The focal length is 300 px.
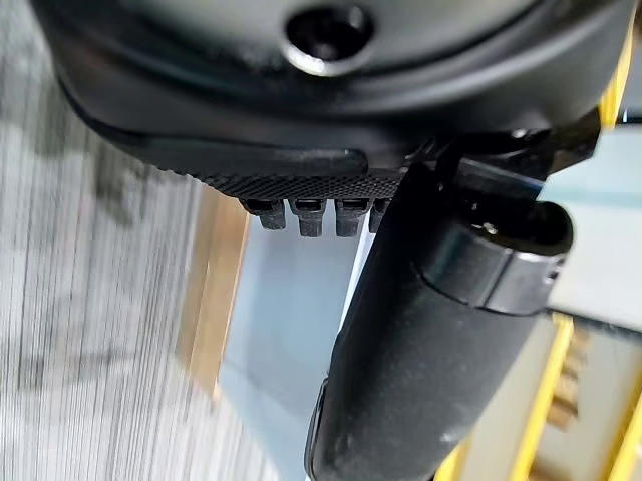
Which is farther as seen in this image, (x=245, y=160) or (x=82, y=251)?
(x=82, y=251)

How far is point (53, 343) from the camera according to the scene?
1.755 feet

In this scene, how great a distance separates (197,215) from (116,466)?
58.3 centimetres

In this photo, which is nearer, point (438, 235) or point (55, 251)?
point (438, 235)

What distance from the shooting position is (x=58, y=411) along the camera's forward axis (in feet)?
1.844

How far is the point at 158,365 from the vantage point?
2.256 feet

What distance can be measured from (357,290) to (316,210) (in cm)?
11.0

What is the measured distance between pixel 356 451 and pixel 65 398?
0.736 m

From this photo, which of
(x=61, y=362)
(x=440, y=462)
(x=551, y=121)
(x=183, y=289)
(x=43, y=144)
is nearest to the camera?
(x=551, y=121)

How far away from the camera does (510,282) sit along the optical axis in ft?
0.196

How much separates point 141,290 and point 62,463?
36.9 centimetres

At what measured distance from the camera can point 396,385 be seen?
0.249 ft

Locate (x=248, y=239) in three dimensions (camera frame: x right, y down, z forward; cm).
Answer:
(-16.2, -2.3, 55.5)

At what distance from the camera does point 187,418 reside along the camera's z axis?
77.5 centimetres

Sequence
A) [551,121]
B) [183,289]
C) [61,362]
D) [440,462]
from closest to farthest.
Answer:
1. [551,121]
2. [440,462]
3. [61,362]
4. [183,289]

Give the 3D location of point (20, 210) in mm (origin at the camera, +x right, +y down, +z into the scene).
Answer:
(-492, -65, 464)

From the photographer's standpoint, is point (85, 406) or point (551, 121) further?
point (85, 406)

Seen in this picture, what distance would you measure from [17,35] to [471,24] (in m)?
0.662

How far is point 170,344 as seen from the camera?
696 millimetres

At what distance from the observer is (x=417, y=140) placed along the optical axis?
55 mm

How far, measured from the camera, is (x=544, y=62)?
0.132 feet

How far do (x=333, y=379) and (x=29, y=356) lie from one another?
691mm

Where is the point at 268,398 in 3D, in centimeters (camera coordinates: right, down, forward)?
(-10.9, 23.1, 48.1)
